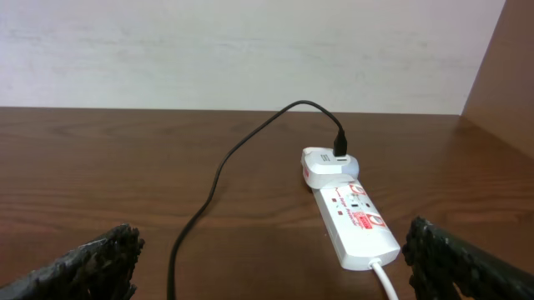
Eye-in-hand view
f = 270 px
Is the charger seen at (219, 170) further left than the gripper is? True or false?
true
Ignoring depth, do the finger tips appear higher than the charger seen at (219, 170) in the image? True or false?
false
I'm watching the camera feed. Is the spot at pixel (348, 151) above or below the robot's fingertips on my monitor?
above
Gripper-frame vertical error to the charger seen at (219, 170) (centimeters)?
12.2 cm down
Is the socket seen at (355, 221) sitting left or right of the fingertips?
right
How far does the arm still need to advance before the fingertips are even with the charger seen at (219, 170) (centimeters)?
27.5 cm
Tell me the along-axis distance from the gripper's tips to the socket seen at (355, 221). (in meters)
0.167 m
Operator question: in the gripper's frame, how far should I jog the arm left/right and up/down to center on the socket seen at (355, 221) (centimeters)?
9.9 cm right; 12.6 cm down
